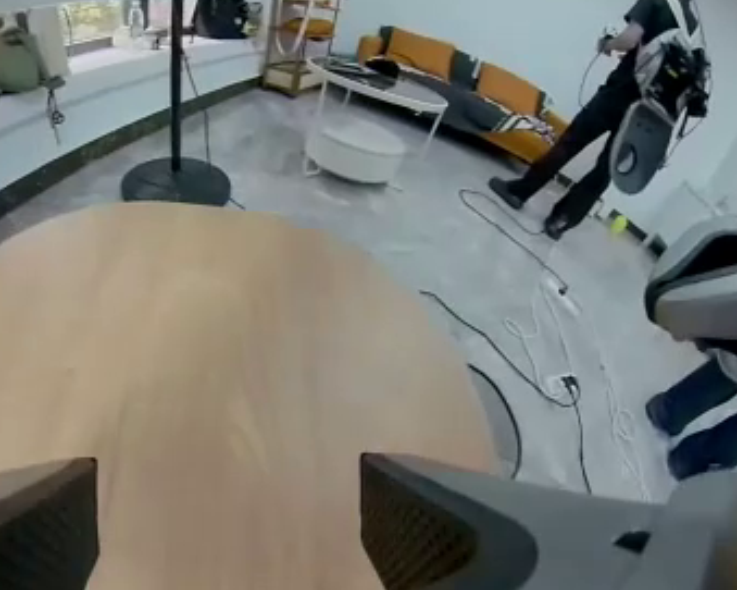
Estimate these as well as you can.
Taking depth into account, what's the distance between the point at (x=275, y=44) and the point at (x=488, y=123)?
161.2 centimeters

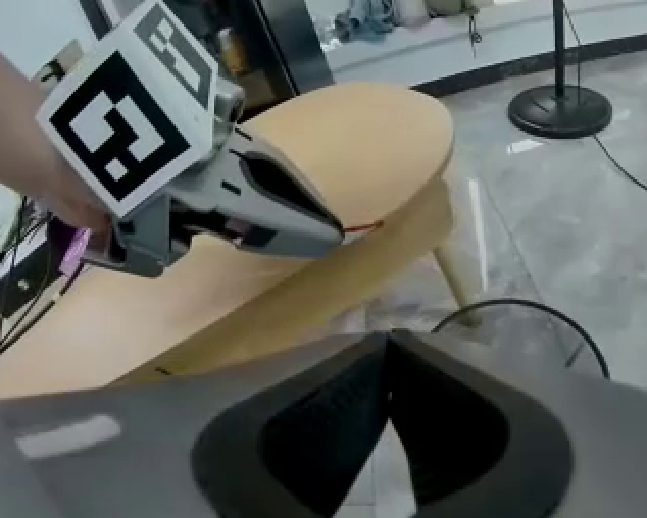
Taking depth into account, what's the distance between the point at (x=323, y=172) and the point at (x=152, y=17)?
27.9 centimeters

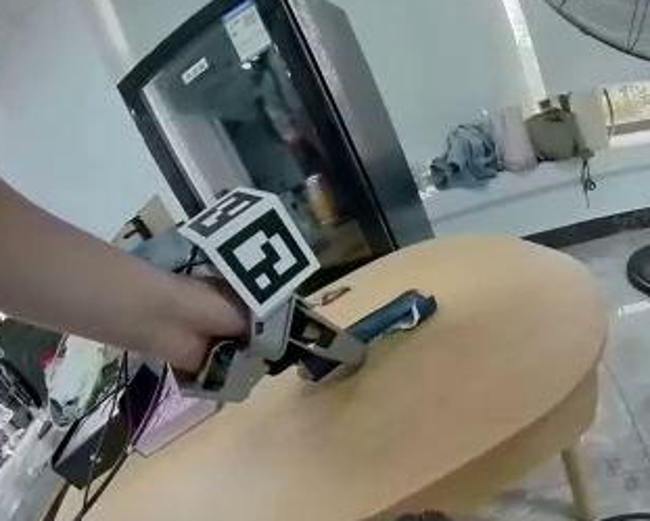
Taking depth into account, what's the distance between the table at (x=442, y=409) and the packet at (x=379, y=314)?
15.0 centimeters

